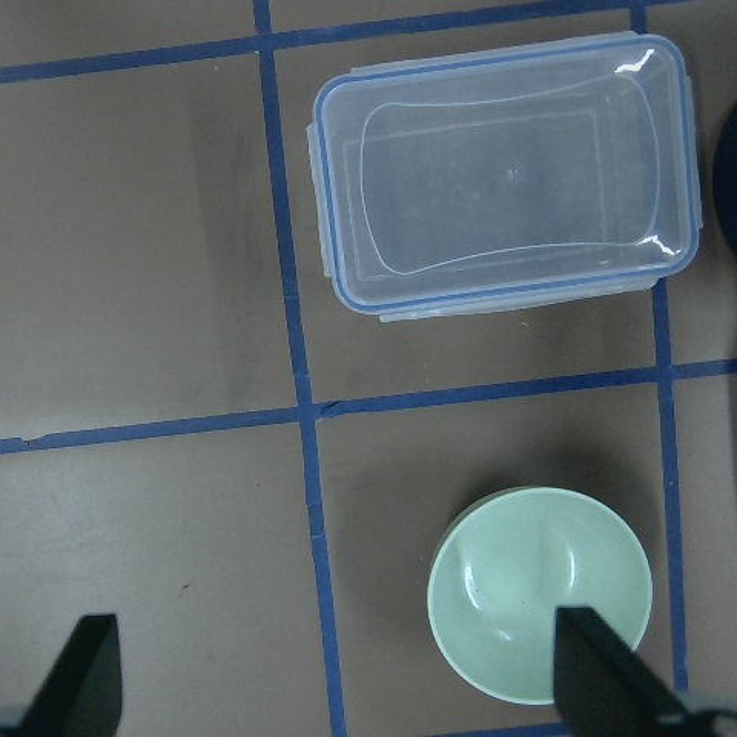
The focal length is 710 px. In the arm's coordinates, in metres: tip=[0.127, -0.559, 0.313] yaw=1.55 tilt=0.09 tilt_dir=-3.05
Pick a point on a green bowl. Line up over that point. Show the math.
Green bowl: pixel (530, 551)
Spot straight below the gripper: (304, 443)
Error right in the image ≈ 0.149 m
Error up in the image ≈ -0.076 m
Image right, in the arm's axes = (cos(yaw), sin(yaw)) = (cos(1.55), sin(1.55)) = (0.021, 1.000)
Image up, in the arm's axes = (-sin(yaw), cos(yaw)) = (-1.000, 0.021)
Move = error right × image right + error up × image up = 0.149 × (0.021, 1.000) + (-0.076) × (-1.000, 0.021) = (0.079, 0.147) m
Goal = tip + move = (0.127, -0.559) + (0.079, 0.147) = (0.206, -0.412) m
Distance to move = √(0.079² + 0.147²) = 0.167 m
Lined up before moving (within 0.02 m)? 0.167 ≥ 0.02, so no
